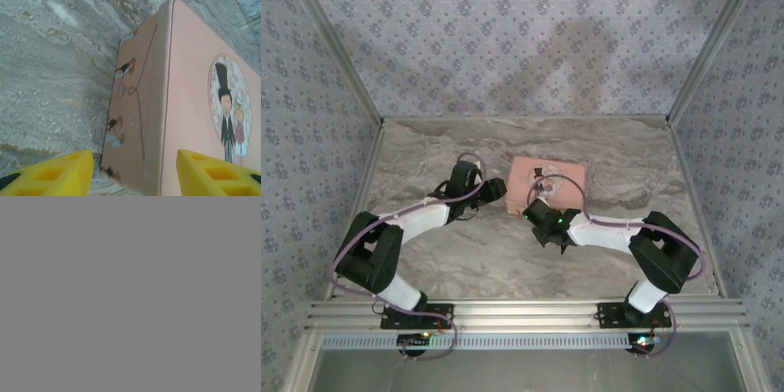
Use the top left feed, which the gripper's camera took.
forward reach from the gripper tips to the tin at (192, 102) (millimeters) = 54
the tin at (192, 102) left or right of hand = right
